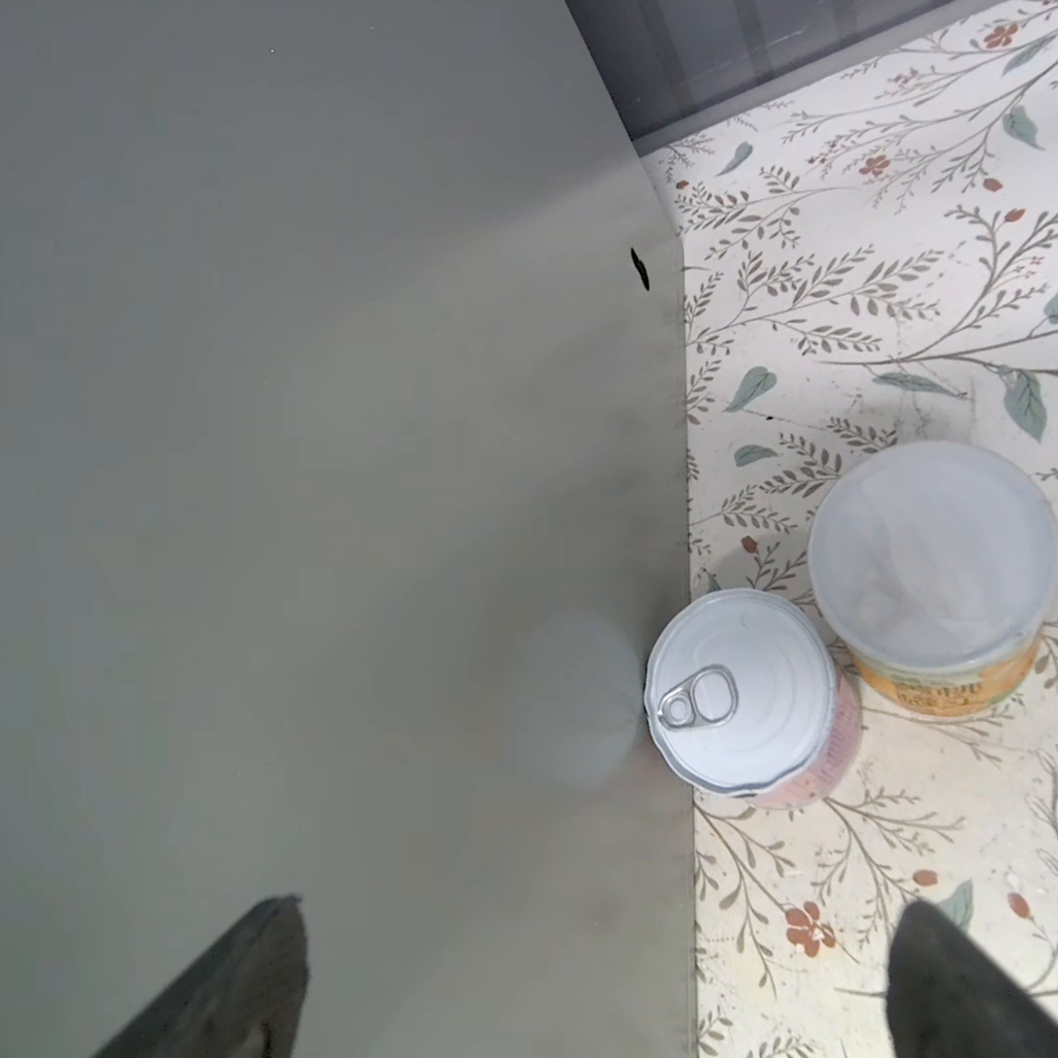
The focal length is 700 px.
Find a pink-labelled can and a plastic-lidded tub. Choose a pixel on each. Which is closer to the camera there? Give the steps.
Pink-labelled can: pixel (751, 703), depth ≈ 26.2 cm
Plastic-lidded tub: pixel (936, 544), depth ≈ 22.7 cm
Compare the depths: 22.7 < 26.2
Closer: plastic-lidded tub
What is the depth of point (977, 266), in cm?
34.8
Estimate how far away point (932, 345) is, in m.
0.344
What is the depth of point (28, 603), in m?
0.102
